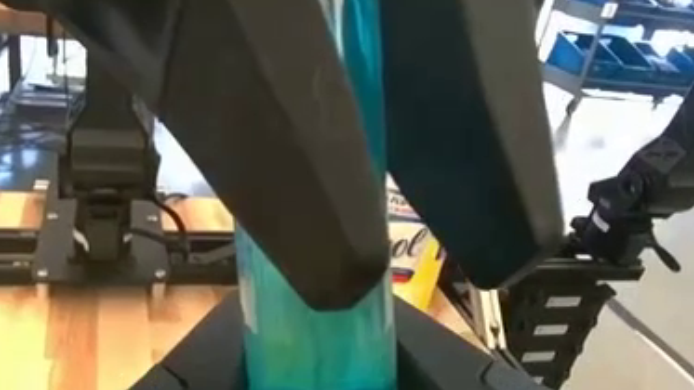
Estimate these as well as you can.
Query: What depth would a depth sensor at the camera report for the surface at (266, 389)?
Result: 7.5 centimeters.
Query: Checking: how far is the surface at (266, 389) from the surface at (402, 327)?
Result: 2.3 centimeters.
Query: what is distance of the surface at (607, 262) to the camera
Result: 78.2 centimeters.
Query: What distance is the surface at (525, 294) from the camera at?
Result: 73.9 centimeters.
